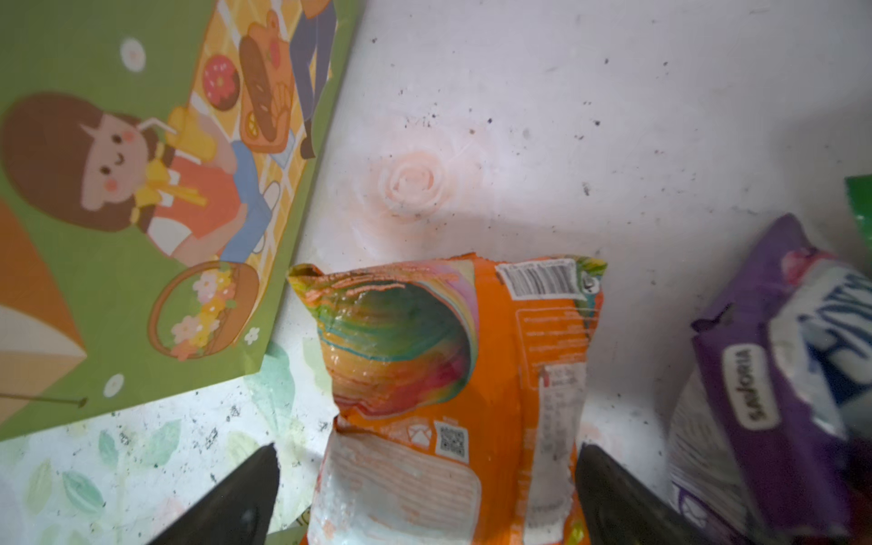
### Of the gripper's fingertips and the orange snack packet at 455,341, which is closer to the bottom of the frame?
The gripper's fingertips

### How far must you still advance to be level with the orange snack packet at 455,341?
1.7 cm

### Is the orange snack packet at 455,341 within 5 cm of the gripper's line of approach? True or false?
True

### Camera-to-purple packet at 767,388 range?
7.8 cm

